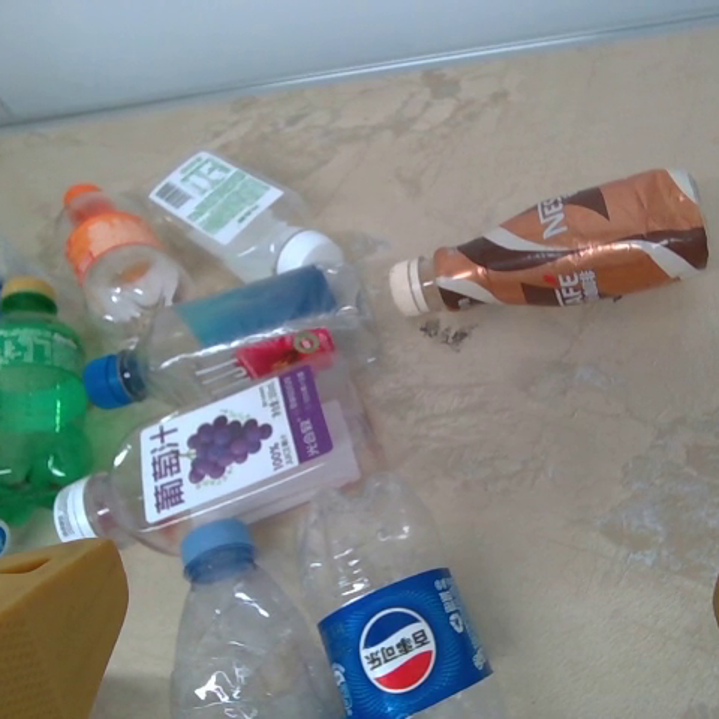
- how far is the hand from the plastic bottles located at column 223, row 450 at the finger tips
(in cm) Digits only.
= 21
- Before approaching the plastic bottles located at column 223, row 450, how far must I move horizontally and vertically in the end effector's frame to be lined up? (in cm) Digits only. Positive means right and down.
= -9, 10
